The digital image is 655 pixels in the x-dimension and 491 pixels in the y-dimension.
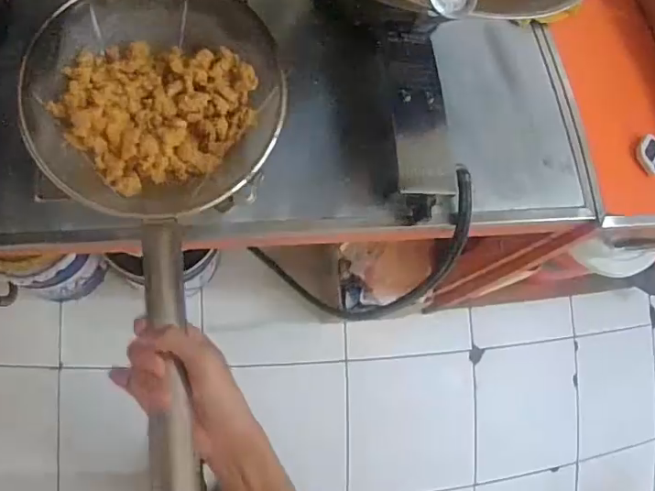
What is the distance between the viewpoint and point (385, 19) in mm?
792

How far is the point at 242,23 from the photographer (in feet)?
2.00

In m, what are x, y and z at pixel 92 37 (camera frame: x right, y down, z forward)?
(-0.263, -0.249, 0.589)

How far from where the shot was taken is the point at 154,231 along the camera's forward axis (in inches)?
20.45

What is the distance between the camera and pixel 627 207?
2.767 ft

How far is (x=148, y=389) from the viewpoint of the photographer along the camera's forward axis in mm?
385

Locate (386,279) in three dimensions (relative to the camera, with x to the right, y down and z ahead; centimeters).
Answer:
(14.5, 8.1, 136.8)

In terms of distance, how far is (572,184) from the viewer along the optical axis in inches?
32.89

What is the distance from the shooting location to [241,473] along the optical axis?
0.41 meters

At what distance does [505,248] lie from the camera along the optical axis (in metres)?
1.08

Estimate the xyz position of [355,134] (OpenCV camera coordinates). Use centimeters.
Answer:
(4.3, -15.2, 77.7)

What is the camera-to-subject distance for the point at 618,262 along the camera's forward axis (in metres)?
1.21
